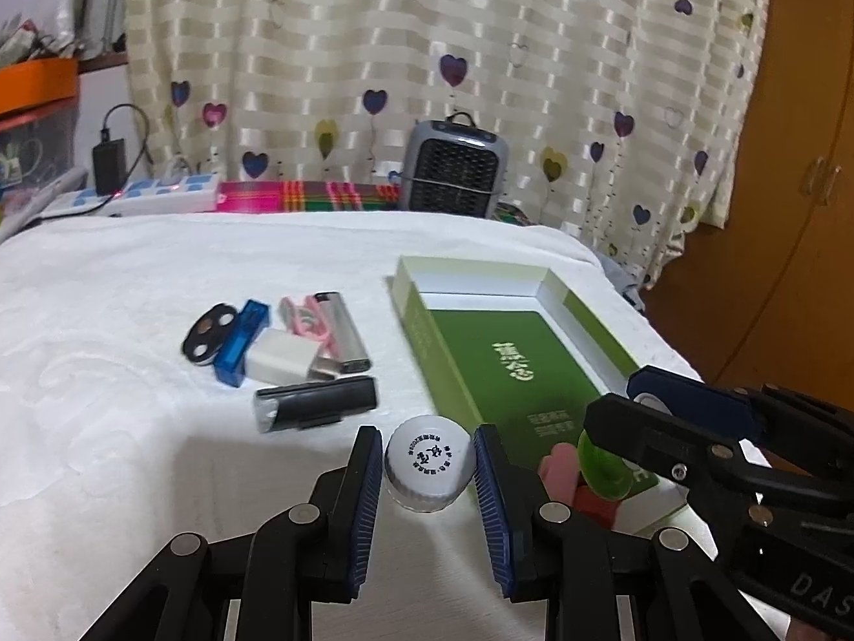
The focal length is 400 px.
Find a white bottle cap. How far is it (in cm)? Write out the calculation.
Position in the image: (430, 456)
Opposite edges: (429, 415), (429, 512)
Size in pixels = 512 - 415 = 97 px
True size ~ 2.8 cm
Distance from the camera = focal length * true size / size in pixels = 400 * 2.8 / 97 = 11.5 cm
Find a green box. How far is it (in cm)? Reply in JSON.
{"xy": [495, 363], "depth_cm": 27.9}
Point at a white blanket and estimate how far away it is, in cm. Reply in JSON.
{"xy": [125, 471], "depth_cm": 15.3}
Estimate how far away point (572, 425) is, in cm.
24.5
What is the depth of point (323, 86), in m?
0.56
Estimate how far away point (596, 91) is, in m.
0.64
